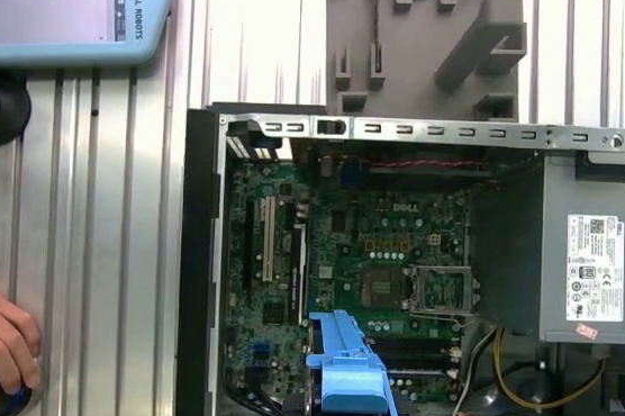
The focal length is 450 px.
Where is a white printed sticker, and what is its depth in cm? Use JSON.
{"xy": [595, 274], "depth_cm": 32.4}
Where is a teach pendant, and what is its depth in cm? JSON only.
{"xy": [60, 14], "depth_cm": 45.4}
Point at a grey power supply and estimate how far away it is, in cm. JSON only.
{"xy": [516, 251], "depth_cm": 36.5}
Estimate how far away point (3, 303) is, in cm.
45.6
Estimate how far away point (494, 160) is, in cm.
35.1
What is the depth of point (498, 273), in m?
0.399
